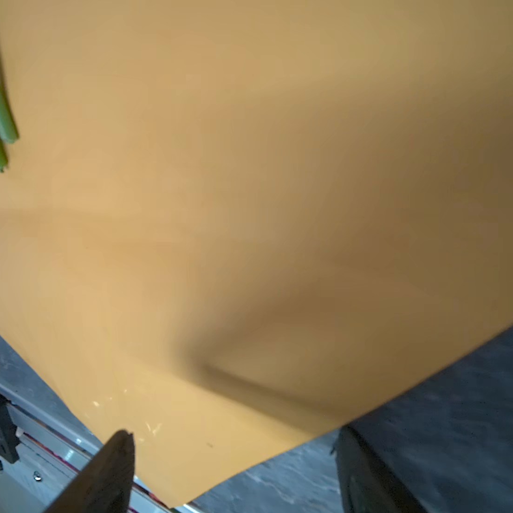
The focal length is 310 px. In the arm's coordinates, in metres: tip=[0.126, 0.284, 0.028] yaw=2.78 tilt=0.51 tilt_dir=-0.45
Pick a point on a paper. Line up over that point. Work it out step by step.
Paper: pixel (300, 190)
Where the gripper would land: (255, 405)
Error right in the image ≈ 0.010 m
Error up in the image ≈ 0.071 m
Image right, in the arm's axes = (cos(yaw), sin(yaw)) = (cos(2.78), sin(2.78)) = (-0.935, 0.354)
Image up, in the arm's axes = (-sin(yaw), cos(yaw)) = (-0.354, -0.935)
Move = error right × image right + error up × image up = 0.010 × (-0.935, 0.354) + 0.071 × (-0.354, -0.935) = (-0.034, -0.063) m
Goal = tip + move = (0.126, 0.284) + (-0.034, -0.063) = (0.092, 0.221) m
Distance to move = √((-0.034)² + (-0.063)²) = 0.072 m
Lined up already (within 0.02 m)? 0.072 ≥ 0.02, so no
